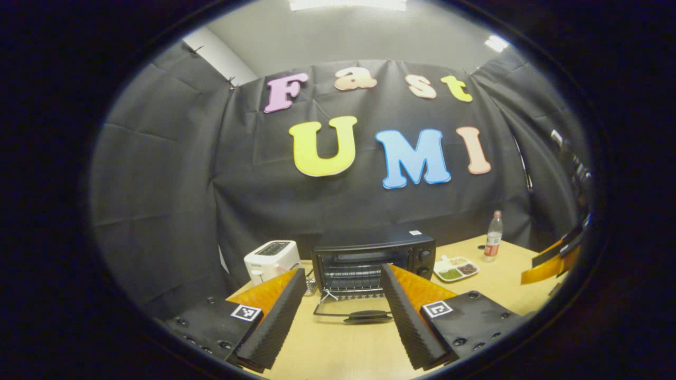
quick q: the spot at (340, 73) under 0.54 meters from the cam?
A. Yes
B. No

B

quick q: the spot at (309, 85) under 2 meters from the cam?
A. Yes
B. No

A

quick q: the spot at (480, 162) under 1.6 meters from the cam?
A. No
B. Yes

B

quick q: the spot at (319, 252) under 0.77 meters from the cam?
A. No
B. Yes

B

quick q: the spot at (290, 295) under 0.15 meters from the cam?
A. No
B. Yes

B

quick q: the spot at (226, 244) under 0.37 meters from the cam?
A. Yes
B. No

B

